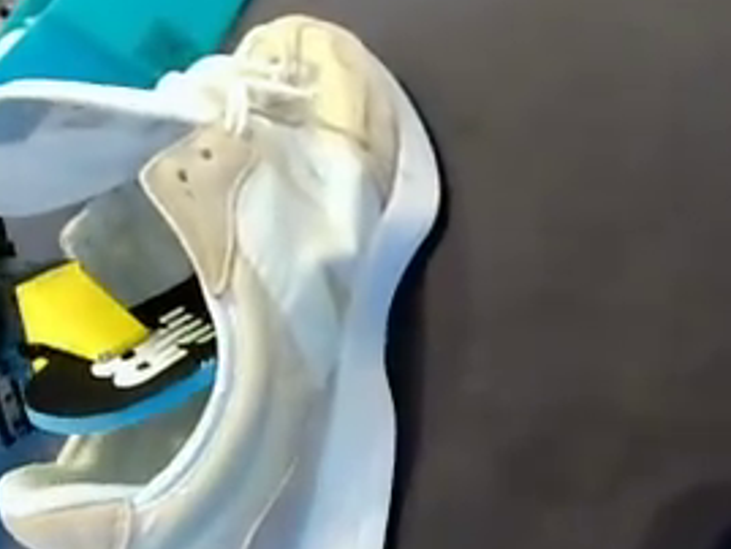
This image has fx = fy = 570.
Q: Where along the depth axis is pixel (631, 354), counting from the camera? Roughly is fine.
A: 17 cm
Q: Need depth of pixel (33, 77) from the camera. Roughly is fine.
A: 41 cm
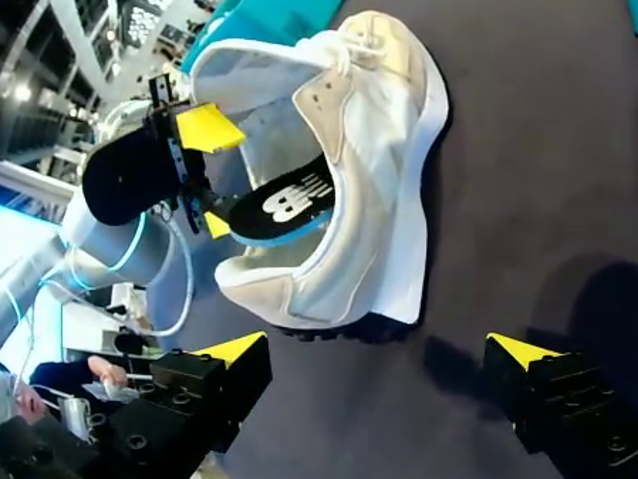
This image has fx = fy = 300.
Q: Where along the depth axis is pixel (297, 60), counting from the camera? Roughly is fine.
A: 14 cm
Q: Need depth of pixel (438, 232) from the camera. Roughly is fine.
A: 19 cm
